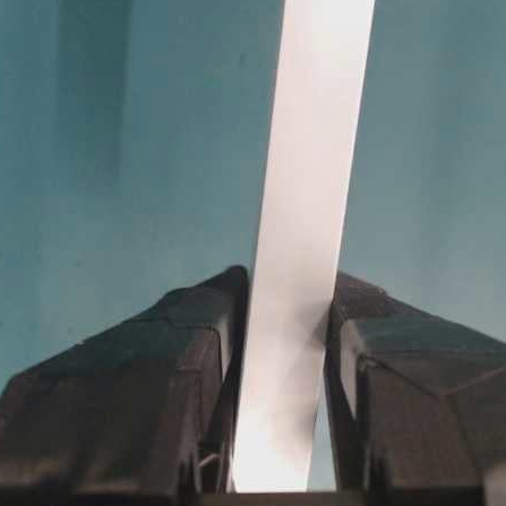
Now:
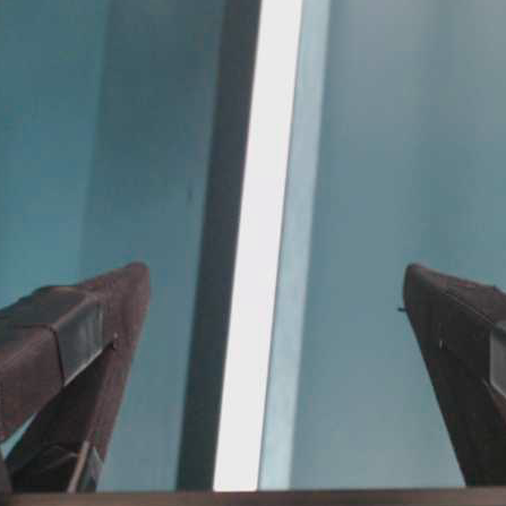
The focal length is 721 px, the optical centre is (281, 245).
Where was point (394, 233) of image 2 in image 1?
[413, 132]
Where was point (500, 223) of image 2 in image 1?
[503, 128]
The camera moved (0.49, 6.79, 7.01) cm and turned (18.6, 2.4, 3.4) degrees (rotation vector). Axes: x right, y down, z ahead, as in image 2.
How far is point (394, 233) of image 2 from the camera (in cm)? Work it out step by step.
Match in image 1: (413, 132)
Lens distortion: small
With the camera's turn undone = (413, 132) rotated by (-18.6, -2.4, -3.4) degrees = (382, 361)
Disparity in y = 361 − 233 = 128 px
Pixels from centre = 361 − 245 = 116 px
Depth = (focal length × move down − pixels from centre × move ahead) ÷ disparity = (721 × 6.79 − 116 × 7.01) ÷ 128 = (4895.59 − 813.16) ÷ 128 = 4082.43 ÷ 128 = 31.9 cm
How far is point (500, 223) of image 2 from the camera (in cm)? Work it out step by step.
Match in image 1: (503, 128)
Lens distortion: small
With the camera's turn undone = (503, 128) rotated by (-18.6, -2.4, -3.4) degrees = (469, 352)
Disparity in y = 352 − 223 = 129 px
Pixels from centre = 352 − 245 = 107 px
Depth = (focal length × move down − pixels from centre × move ahead) ÷ disparity = (721 × 6.79 − 107 × 7.01) ÷ 129 = (4895.59 − 750.07) ÷ 129 = 4145.52 ÷ 129 = 32.1 cm
